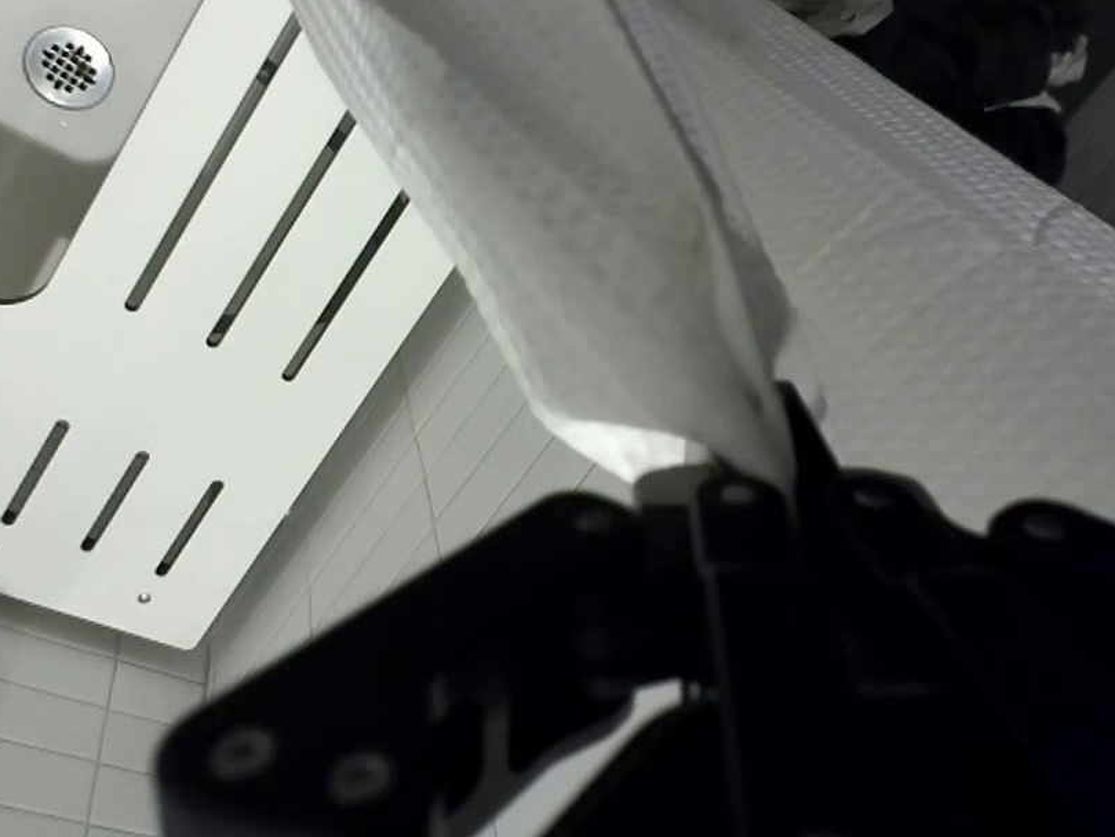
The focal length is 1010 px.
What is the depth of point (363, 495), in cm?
116.9
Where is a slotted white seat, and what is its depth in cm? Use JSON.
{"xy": [53, 359], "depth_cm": 105.2}
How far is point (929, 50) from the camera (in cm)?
160.1
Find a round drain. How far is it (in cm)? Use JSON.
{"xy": [65, 59], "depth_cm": 137.7}
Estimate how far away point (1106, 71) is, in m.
1.815
